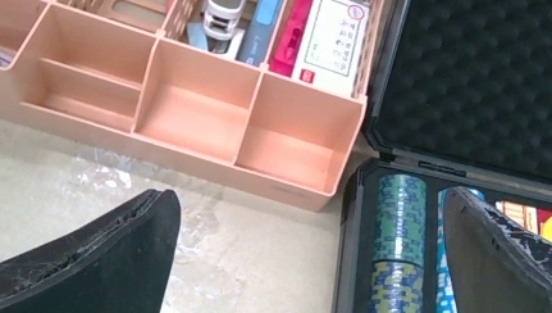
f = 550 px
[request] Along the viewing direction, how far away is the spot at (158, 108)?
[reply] 454 millimetres.
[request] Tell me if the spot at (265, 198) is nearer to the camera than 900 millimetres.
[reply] Yes.
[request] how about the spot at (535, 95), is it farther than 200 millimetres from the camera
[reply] Yes.
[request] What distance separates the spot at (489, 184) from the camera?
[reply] 454 millimetres.
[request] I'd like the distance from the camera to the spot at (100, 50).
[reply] 437 millimetres.
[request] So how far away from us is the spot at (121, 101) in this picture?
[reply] 447 millimetres.
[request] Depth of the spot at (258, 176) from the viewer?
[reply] 436 millimetres.
